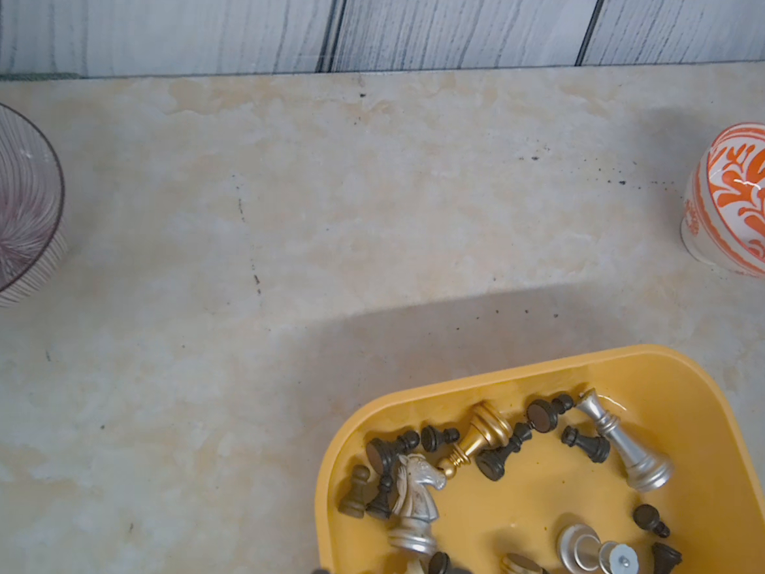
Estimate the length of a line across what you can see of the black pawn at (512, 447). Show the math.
Actual size ~ 4.1 cm
Edges: (482, 472), (531, 433)
Size in the image = sqrt((531 - 482)**2 + (472 - 433)**2) = 63 px
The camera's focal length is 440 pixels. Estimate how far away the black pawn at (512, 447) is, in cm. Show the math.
Depth = focal length * actual size / size in the image = 440 * 4.1 / 63 = 28.6 cm
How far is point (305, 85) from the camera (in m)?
0.34
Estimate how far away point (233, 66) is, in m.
0.33
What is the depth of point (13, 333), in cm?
25.5
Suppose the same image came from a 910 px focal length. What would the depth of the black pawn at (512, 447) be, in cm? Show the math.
Depth = focal length * actual size / size in the image = 910 * 4.1 / 63 = 59.2 cm
